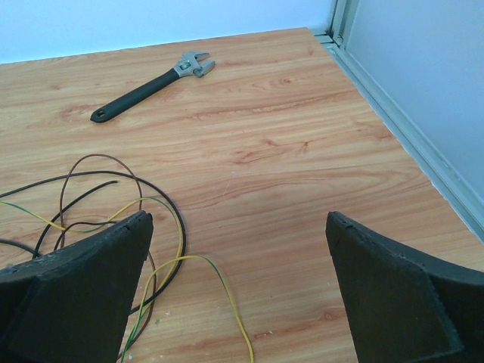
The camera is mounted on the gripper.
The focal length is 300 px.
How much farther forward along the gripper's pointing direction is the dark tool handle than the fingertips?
9.1 in
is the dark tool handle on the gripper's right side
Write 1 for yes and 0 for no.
0
